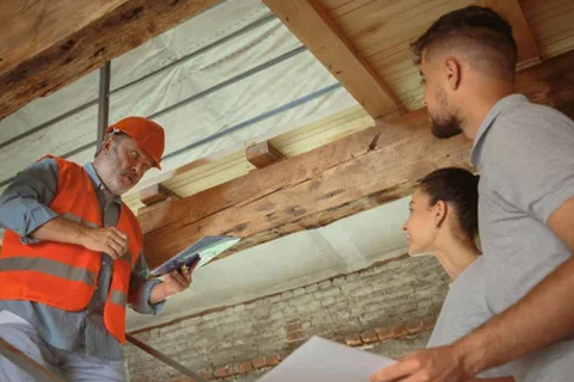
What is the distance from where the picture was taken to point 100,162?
9.67 ft

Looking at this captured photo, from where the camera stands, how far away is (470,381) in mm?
1470

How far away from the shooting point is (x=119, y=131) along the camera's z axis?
299 centimetres

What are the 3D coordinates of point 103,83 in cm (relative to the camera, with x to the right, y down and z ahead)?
(-121, -70, 410)

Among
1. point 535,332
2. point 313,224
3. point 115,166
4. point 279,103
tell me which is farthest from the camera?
point 279,103

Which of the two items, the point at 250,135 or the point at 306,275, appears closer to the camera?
the point at 250,135

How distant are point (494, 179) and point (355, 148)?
90.8 inches

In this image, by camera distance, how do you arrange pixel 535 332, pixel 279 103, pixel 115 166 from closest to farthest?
pixel 535 332 < pixel 115 166 < pixel 279 103

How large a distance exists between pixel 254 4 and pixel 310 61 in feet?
1.69

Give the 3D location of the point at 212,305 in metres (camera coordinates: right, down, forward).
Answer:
(-0.82, 1.27, 6.87)

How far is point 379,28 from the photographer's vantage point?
3.02 metres

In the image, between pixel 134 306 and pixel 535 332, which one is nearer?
pixel 535 332

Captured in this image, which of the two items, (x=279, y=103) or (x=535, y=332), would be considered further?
(x=279, y=103)

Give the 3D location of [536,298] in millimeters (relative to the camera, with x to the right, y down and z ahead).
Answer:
(432, 186, 1078)

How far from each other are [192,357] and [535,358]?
5975 millimetres

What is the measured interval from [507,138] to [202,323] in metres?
6.02

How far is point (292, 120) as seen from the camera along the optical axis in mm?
4264

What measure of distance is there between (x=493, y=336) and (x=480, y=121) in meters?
0.58

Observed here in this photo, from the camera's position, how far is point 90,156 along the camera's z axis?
4976 millimetres

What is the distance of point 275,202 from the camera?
3700 millimetres

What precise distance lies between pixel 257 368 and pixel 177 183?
2700mm

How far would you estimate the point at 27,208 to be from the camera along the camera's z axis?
2399 mm

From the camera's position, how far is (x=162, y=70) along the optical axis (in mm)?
4499
